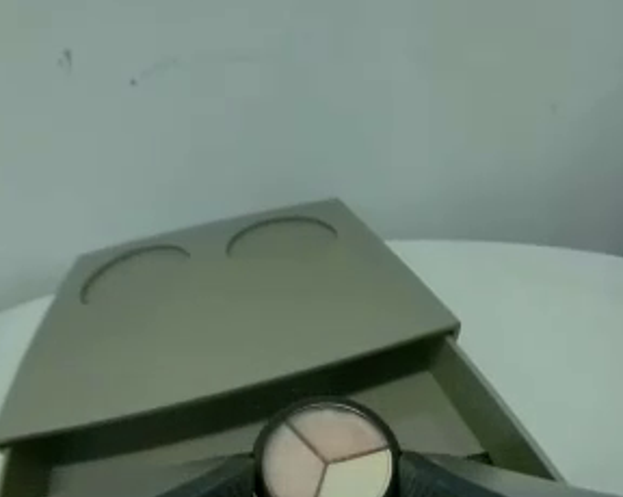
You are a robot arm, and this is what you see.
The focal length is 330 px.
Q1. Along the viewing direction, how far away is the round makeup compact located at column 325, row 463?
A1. ~0.086 metres

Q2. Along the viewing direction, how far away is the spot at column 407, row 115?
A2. ~0.320 metres

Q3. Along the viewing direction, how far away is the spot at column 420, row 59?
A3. ~0.296 metres

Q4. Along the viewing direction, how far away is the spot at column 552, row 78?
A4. ~0.318 metres

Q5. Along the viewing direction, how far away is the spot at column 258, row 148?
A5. ~0.312 metres

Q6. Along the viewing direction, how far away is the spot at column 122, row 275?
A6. ~0.225 metres

